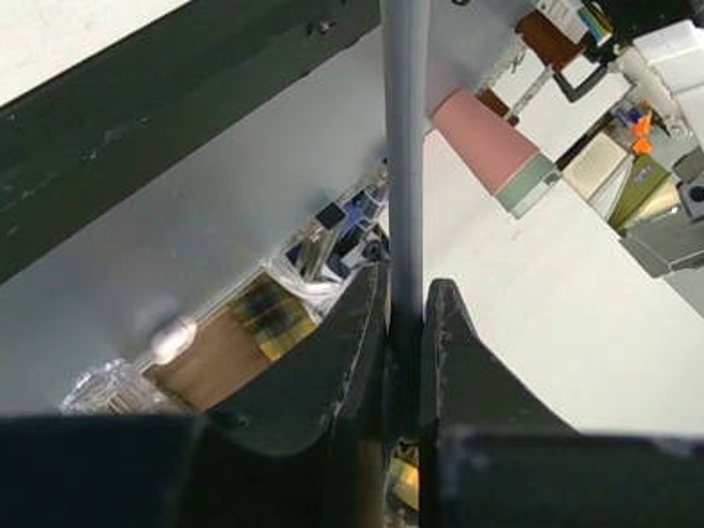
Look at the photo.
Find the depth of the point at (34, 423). The camera is 3.7 cm from the point at (34, 423).
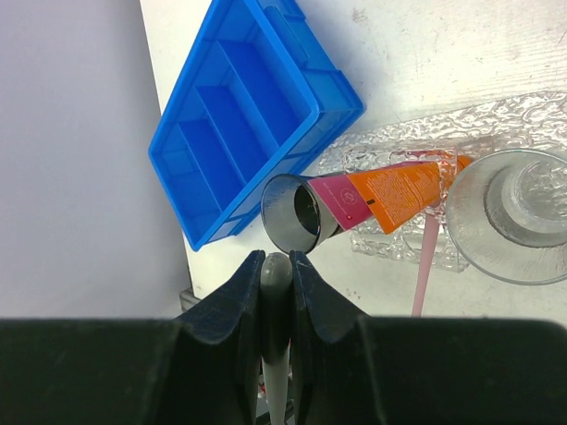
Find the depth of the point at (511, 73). The camera is 29.1 cm from the point at (511, 73).
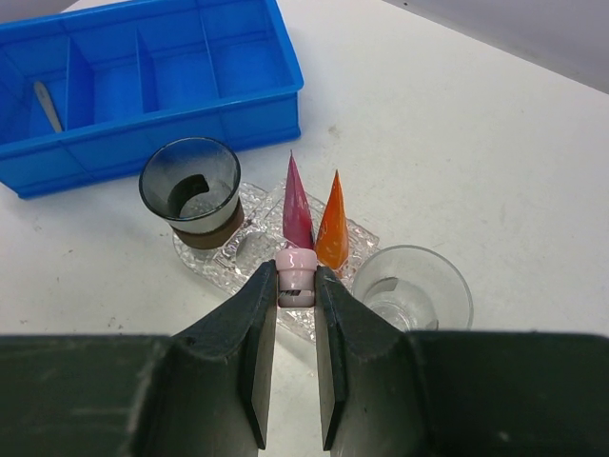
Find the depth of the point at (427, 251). The camera is 26.9 cm from the point at (427, 251).
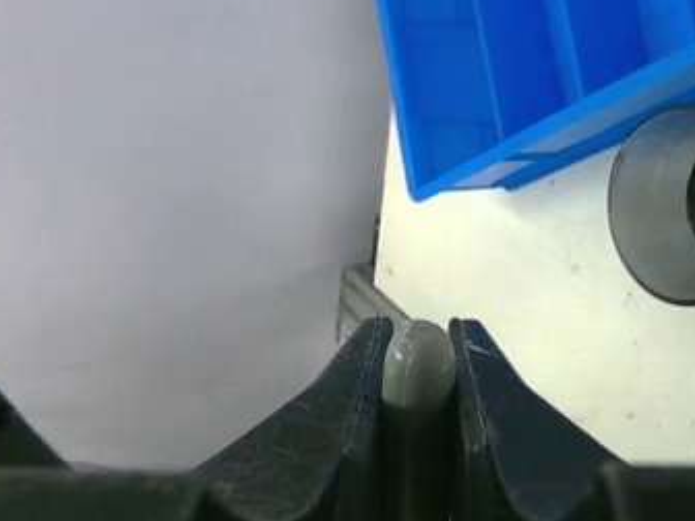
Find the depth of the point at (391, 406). The camera is 11.3 cm from the point at (391, 406).
